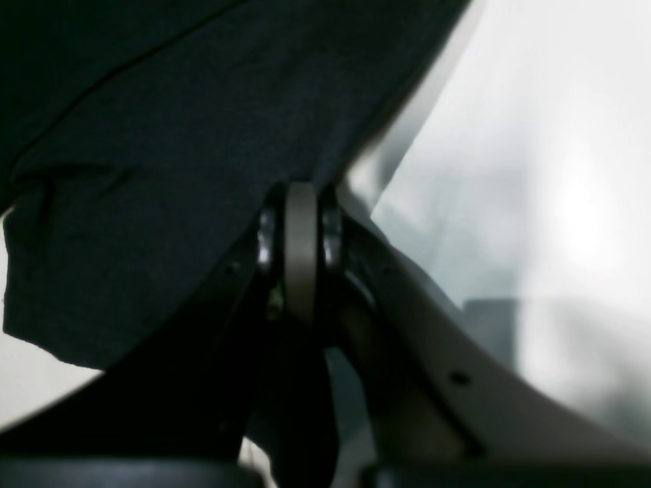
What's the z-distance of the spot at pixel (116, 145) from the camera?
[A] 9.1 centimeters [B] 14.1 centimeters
B
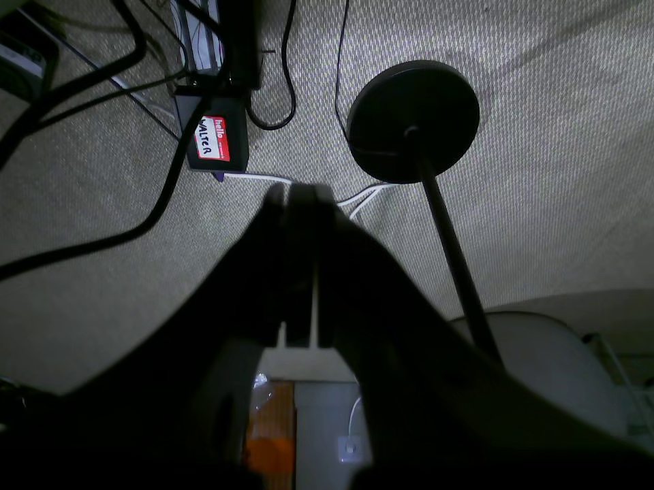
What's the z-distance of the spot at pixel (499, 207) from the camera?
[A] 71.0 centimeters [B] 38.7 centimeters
A
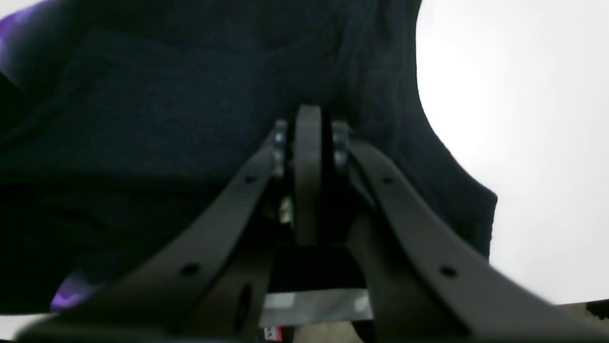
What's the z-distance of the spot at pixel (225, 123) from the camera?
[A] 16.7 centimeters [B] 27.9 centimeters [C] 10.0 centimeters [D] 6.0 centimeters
A
